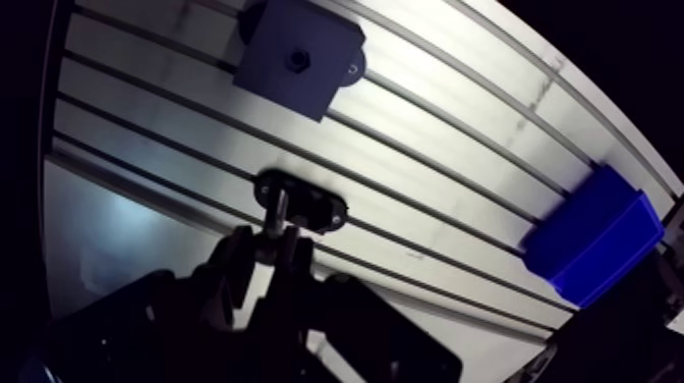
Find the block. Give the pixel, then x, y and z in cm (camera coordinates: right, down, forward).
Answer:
(319, 85), at (-1.4, -8.6, 27.8)

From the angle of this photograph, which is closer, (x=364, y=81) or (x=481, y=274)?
(x=364, y=81)

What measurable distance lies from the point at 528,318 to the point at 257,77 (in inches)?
20.67

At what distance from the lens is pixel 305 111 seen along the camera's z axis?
0.948 feet

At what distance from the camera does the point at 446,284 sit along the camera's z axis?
49.0cm

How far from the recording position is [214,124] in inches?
14.46

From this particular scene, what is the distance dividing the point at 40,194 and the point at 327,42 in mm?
417

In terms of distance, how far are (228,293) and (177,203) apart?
0.320 meters

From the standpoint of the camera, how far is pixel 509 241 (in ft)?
1.487

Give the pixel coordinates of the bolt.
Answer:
(272,214)

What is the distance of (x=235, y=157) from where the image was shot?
0.387 m

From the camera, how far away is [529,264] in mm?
426

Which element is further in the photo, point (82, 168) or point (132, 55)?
point (82, 168)

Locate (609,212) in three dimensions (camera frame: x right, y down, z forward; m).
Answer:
(0.301, 0.011, 0.357)

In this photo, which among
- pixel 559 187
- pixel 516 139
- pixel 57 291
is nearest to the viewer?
pixel 516 139

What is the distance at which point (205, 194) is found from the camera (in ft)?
1.343

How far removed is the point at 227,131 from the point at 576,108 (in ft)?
1.208

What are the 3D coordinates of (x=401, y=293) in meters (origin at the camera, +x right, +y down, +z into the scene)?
(0.084, 0.121, 0.500)

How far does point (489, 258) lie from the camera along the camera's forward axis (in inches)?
18.38
